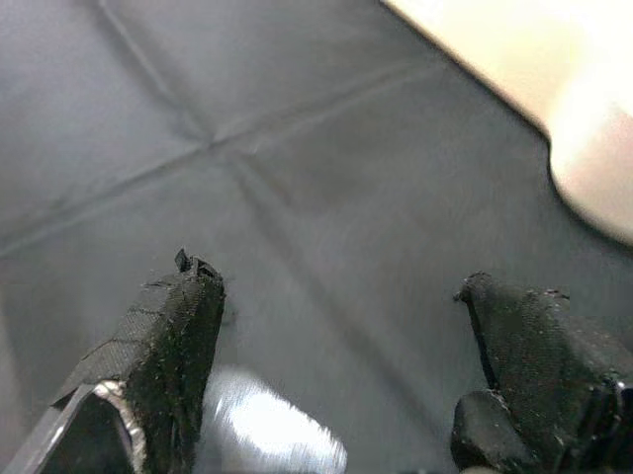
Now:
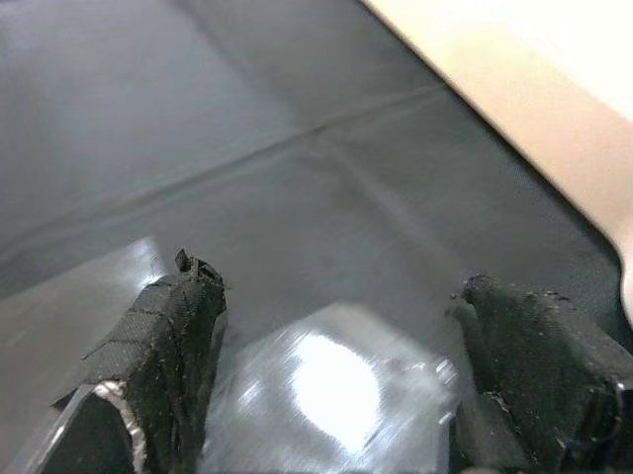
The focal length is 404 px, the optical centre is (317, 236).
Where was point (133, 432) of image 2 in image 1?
on the gripper
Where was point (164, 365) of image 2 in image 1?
on the gripper
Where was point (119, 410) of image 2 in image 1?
on the gripper
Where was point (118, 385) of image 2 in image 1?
on the gripper
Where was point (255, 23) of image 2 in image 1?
out of view
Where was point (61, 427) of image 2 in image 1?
on the gripper
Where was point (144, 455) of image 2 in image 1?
on the gripper
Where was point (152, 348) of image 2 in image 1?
on the gripper
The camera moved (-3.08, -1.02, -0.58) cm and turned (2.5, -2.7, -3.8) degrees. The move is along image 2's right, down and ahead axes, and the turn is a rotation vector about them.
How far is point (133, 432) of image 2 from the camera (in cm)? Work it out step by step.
Same point in image 1: it moves with the camera, so can't triangulate
Depth by eye: about 6.2 cm
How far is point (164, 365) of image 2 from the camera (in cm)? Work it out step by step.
Same point in image 1: it moves with the camera, so can't triangulate
Depth by eye: about 6.9 cm
